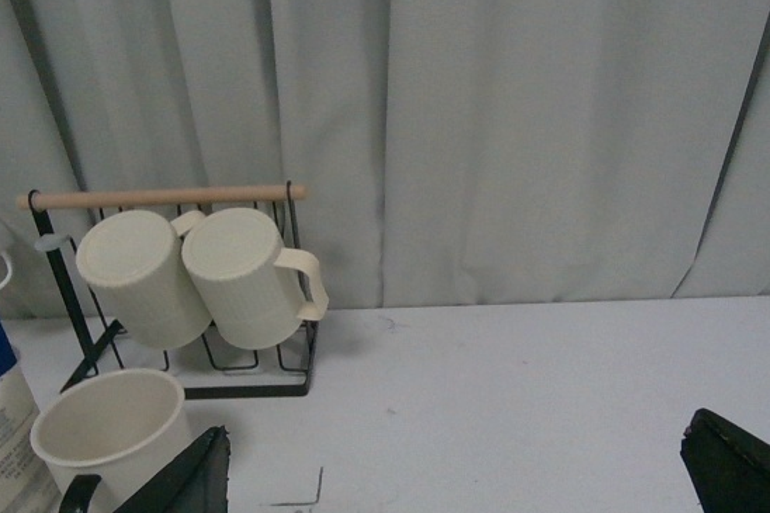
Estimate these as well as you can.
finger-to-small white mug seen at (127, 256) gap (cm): 38.0
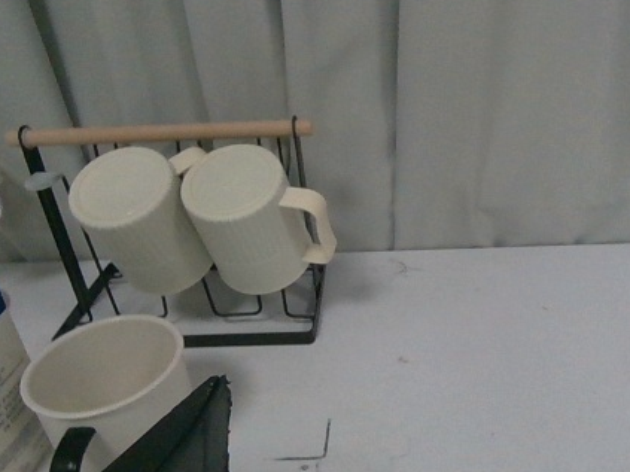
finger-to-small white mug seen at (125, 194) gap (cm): 38.0
